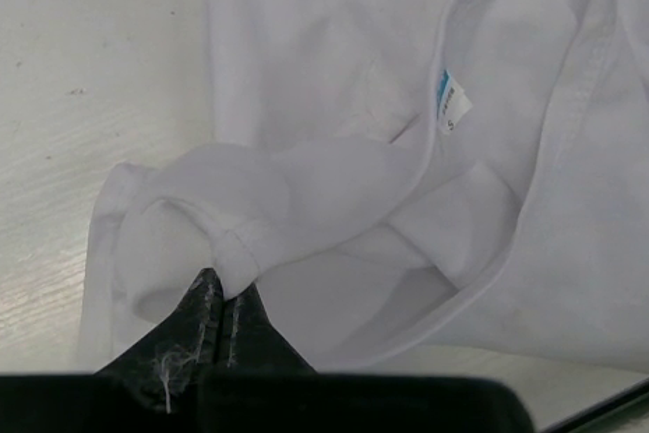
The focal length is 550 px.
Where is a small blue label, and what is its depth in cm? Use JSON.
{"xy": [448, 102], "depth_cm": 25.9}
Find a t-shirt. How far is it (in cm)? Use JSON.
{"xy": [362, 53], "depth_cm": 26.7}
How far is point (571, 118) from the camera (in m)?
0.245
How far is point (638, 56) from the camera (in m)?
0.273
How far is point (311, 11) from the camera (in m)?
0.263
